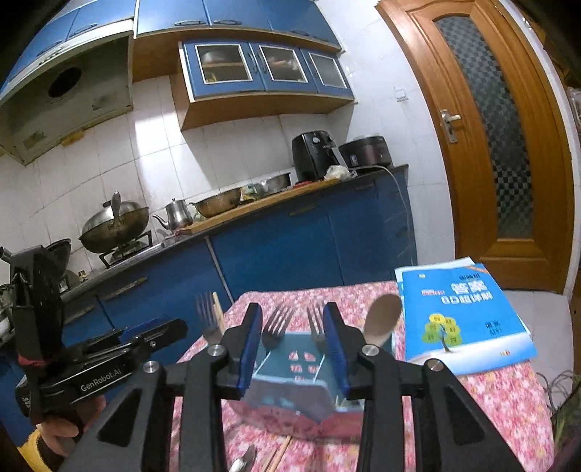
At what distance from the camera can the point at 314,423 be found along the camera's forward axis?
0.155 meters

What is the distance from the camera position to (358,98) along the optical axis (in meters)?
1.235

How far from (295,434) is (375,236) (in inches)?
40.54

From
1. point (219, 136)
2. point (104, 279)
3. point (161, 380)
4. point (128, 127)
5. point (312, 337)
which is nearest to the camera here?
point (161, 380)

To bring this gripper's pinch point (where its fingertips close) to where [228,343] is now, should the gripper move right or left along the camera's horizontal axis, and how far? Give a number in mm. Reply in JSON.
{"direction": "left", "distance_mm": 27}

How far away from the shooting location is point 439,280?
35.9 centimetres

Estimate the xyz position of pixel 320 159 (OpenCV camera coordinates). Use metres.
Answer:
(0.150, -0.474, 1.065)

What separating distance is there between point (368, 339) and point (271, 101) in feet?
4.040

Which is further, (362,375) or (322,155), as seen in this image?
(322,155)

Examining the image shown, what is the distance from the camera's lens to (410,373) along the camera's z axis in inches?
2.62

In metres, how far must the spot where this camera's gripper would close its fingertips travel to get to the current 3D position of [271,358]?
0.118

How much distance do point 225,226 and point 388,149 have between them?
120.4 cm

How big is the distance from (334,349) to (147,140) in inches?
48.79

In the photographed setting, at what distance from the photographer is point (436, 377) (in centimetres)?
5.7

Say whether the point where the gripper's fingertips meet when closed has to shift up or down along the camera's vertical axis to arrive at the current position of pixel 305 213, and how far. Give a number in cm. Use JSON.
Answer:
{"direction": "up", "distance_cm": 18.1}

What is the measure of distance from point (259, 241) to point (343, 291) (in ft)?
1.160

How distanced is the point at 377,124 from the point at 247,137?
2.804 feet

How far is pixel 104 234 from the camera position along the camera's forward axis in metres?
0.532

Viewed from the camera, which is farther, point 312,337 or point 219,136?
point 219,136

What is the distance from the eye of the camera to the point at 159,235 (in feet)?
3.153

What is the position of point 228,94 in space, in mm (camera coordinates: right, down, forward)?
(-280, -701, 781)

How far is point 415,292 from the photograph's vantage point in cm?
35.2

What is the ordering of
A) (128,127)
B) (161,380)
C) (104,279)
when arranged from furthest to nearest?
(128,127), (104,279), (161,380)

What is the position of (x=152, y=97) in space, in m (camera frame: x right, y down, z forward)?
(-0.756, -0.845, 0.819)

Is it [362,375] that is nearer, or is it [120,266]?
[362,375]

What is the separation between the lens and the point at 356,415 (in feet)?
0.460

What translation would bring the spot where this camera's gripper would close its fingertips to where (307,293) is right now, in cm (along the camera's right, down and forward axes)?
(3.5, 5.7, 36.8)
